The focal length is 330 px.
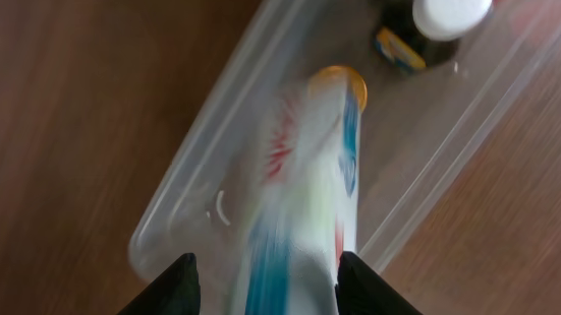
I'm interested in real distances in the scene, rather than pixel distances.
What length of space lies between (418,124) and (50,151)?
13.68 inches

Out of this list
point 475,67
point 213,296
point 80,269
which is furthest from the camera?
point 80,269

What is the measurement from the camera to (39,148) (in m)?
0.33

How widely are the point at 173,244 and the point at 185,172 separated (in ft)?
0.23

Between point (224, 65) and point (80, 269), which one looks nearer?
point (224, 65)

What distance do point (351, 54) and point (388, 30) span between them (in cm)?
6.6

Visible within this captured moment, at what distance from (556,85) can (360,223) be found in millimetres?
176

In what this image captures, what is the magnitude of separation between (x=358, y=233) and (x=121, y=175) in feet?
0.74

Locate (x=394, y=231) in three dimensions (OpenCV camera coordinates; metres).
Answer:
(0.094, 0.061, 0.276)

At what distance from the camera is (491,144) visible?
0.842ft

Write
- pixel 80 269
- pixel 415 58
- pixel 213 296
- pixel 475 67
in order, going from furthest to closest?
pixel 80 269 → pixel 213 296 → pixel 475 67 → pixel 415 58

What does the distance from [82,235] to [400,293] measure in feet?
1.01

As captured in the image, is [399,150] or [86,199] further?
[86,199]

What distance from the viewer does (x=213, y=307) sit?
311 mm

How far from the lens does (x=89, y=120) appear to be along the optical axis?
313 millimetres

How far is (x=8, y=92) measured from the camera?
0.33 meters

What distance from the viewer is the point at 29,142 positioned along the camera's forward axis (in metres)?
0.33

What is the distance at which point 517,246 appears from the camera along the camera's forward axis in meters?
0.26

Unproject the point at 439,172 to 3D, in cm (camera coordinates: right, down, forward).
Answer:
(12.6, 1.2, 26.5)

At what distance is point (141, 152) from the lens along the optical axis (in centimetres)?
30.7

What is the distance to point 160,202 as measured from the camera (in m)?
0.31

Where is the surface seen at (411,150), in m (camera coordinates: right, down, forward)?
(0.105, -0.005, 0.267)
